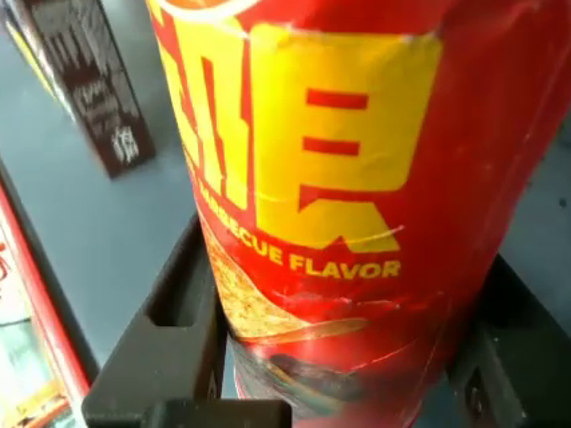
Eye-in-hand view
Is it the case that pixel (419, 355) lies farther from the camera than pixel (427, 205)? Format: JSON
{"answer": true}
What's the range from the camera to pixel (171, 155) (inches)? Round it. Format: JSON
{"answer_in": 15}
What is the depth value of pixel (257, 125) (inches)? Round it. Format: JSON
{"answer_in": 2}
